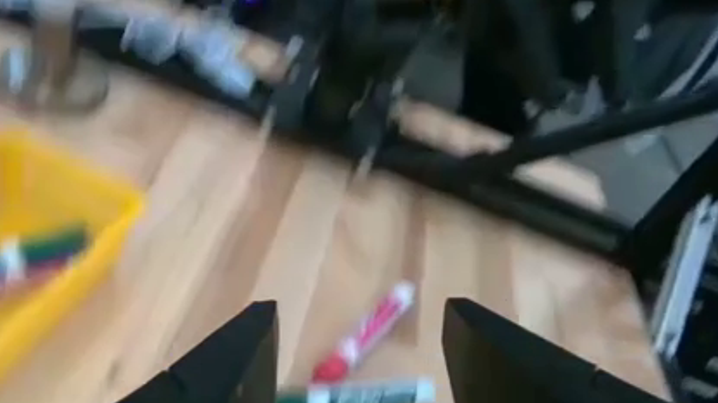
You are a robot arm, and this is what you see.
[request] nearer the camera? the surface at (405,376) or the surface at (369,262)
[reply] surface at (405,376)
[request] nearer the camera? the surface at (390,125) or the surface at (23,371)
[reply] surface at (23,371)
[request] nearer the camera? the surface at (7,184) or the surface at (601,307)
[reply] surface at (7,184)
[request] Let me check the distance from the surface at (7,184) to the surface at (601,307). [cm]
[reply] 52.2
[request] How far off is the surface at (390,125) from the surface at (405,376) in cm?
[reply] 30.7
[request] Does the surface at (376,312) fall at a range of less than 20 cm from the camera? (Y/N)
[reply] N
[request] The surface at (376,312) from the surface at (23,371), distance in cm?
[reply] 24.1
